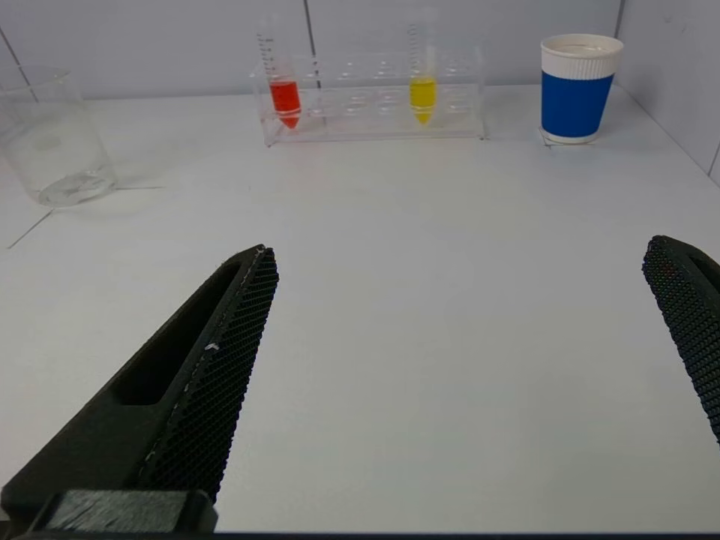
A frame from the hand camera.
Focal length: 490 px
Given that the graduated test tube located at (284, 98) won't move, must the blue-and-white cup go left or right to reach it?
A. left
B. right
A

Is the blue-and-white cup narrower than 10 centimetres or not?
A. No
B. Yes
B

